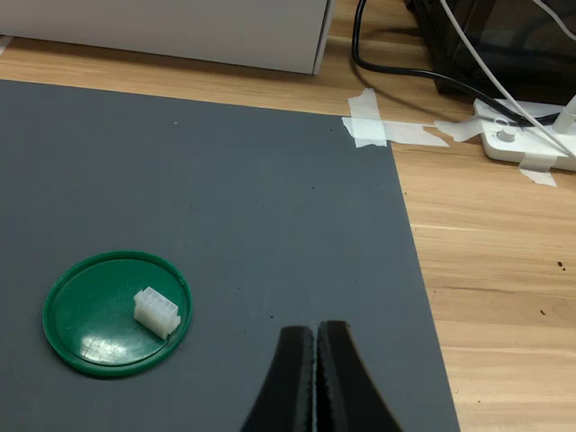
**Question:** What's the distance to pixel (64, 232) from the camera position? No need to be exact. Reply in plain English.
**Answer:** It's about 377 mm away.

**Question:** camera to the white power strip at (523, 139) distance pls
No need to be exact. Reply in plain English.
**Answer:** Estimated at 505 mm.

**Question:** Which one is more in the foreground, pixel (161, 185) or the terminal at (157, 311)? Reply in plain English.
**Answer:** It looks like the terminal at (157, 311) is nearer.

**Question:** Would pixel (570, 76) be farther from the viewpoint than the lid at (89, 346)? Reply YES or NO.
**Answer:** YES

